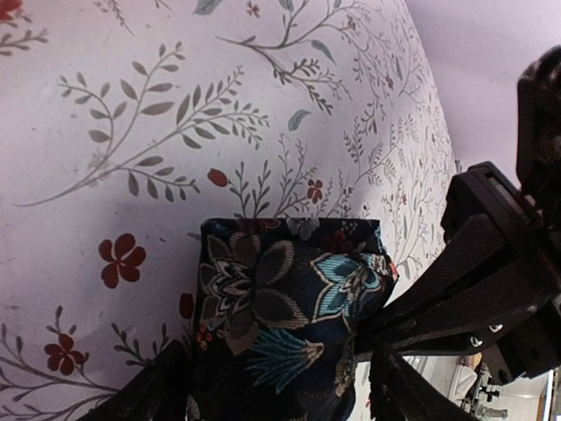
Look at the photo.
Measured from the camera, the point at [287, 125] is 146 mm away.
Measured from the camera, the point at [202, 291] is 77 mm away.
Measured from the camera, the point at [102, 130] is 81 mm away.
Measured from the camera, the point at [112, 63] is 82 mm away.
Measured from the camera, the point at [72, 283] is 71 mm away.
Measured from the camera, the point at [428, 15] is 419 mm away.
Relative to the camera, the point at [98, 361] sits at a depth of 73 mm.
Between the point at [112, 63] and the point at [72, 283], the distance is 71 mm.
